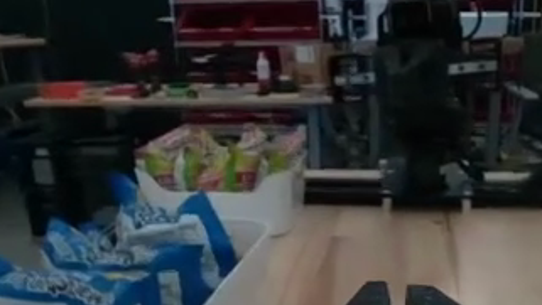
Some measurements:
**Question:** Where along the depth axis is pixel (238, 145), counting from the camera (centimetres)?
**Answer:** About 72.2 cm.

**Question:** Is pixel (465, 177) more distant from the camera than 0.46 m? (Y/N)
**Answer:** Y.

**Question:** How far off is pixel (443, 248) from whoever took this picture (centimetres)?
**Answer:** About 55.8 cm.

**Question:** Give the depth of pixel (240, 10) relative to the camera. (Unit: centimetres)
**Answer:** About 345.8 cm.

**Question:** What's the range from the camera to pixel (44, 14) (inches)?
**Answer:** About 152.1 in.

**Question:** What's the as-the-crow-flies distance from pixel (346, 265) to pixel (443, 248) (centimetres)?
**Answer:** About 11.0 cm.

